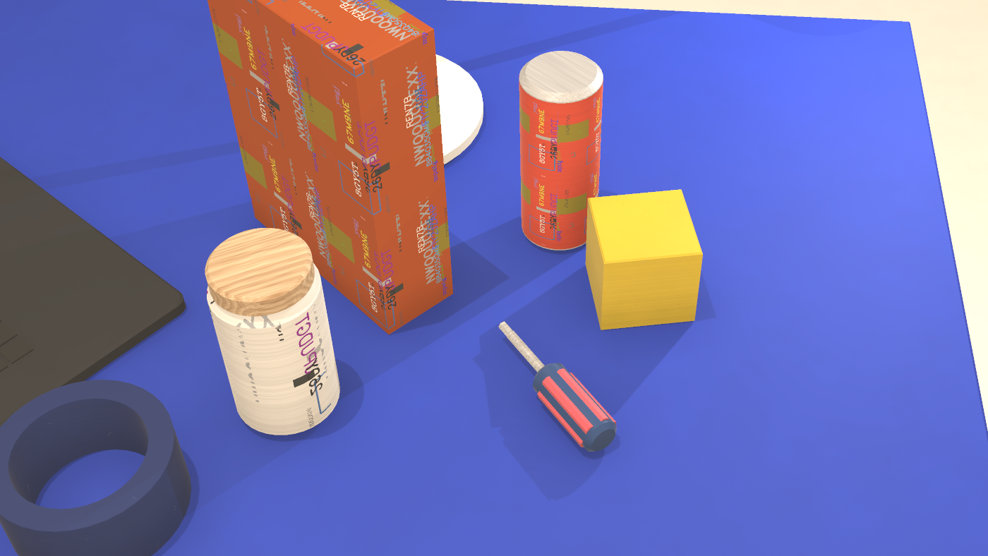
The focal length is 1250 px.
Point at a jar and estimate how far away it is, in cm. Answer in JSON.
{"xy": [273, 330], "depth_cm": 68.4}
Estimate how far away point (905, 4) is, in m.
2.444
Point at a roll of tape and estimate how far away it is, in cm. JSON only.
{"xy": [77, 434], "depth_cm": 73.4}
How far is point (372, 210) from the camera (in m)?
0.734
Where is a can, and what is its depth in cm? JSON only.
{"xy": [559, 147], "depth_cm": 79.3}
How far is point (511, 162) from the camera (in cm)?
93.1
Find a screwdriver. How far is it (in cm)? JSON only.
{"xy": [568, 399], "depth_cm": 73.8}
